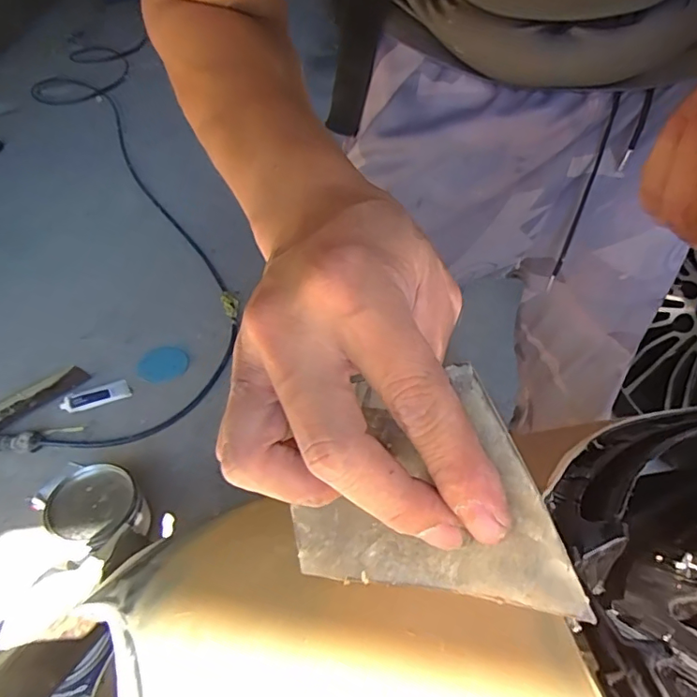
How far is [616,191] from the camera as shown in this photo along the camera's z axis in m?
0.45

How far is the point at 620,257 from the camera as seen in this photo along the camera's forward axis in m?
0.48

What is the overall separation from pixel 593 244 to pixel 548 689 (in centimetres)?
43.4

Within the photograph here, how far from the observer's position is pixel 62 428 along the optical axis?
106.3cm

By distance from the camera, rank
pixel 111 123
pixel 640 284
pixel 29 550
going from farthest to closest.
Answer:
pixel 111 123 → pixel 29 550 → pixel 640 284

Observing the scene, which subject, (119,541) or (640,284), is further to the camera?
(119,541)

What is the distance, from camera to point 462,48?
40.4 cm

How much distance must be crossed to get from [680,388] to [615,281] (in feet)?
1.96

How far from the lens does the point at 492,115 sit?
0.42 meters

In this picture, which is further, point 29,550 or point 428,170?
point 29,550

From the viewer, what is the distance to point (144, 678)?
0.23 metres

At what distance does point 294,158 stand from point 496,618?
196 mm

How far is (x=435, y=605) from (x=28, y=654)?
2.380 ft

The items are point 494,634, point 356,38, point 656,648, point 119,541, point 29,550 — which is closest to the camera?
point 656,648

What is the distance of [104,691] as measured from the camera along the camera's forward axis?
491 mm

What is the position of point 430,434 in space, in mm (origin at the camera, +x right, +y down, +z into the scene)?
(24, 25, 153)

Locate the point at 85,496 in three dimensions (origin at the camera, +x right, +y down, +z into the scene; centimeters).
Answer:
(-44.8, 25.1, 88.8)

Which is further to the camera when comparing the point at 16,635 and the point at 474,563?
the point at 16,635

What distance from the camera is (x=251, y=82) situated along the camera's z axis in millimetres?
274

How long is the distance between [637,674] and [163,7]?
1.278 feet

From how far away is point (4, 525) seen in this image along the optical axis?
920 mm

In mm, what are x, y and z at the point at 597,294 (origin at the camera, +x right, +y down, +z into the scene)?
(245, -53, 514)

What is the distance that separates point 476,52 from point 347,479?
1.242ft
